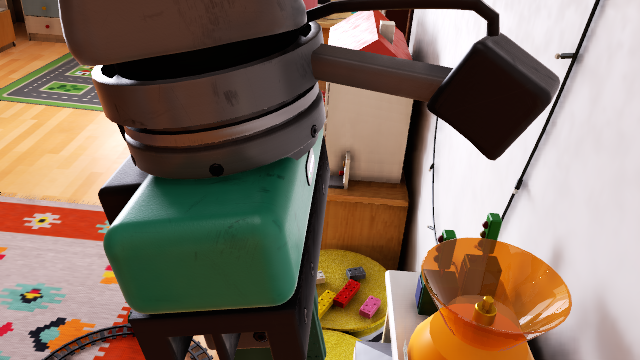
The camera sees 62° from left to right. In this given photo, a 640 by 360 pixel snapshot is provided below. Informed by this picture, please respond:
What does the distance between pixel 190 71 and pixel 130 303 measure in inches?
2.49

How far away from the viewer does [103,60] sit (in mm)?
131

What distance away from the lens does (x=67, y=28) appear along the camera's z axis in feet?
0.42

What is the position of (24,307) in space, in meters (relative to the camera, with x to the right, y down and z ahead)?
(-1.067, 0.461, 1.935)

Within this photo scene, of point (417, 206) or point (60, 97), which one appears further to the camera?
point (60, 97)

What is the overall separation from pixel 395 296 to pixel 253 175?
0.57 meters

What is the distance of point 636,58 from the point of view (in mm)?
476

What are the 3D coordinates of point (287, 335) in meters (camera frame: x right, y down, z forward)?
(-0.009, 0.042, 0.143)

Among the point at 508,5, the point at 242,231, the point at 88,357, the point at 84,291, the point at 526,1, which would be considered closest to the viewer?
the point at 242,231

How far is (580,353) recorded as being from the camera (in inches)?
21.02

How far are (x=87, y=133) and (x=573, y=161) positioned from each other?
10.234ft

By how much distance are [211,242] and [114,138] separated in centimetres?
327.6

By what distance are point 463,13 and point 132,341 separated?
1480mm

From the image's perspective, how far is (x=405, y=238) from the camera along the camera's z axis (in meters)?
1.68

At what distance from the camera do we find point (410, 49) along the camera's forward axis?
1.90m

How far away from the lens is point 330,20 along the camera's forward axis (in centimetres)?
303.6

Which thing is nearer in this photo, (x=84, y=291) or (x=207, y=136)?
(x=207, y=136)

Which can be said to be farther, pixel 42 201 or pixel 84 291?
pixel 42 201

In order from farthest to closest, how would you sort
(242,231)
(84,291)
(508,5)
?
1. (84,291)
2. (508,5)
3. (242,231)

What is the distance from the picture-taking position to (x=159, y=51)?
5.17 inches

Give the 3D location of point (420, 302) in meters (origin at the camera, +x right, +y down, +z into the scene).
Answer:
(0.121, 0.148, 0.646)

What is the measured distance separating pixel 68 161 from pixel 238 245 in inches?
121.07

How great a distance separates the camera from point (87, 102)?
3.61 metres
